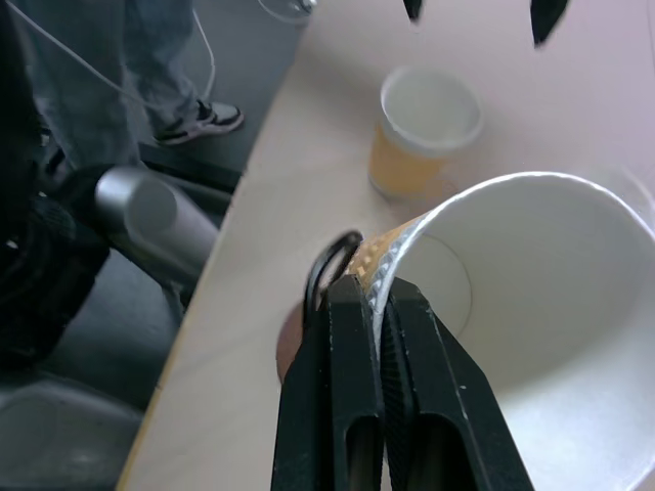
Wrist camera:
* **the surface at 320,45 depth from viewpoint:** 40.1 cm
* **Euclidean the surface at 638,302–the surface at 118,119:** 93.3 cm
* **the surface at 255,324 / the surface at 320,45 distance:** 28.1 cm
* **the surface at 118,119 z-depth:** 83.6 cm
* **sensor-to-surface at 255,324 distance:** 28.7 cm
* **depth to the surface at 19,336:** 34.6 cm
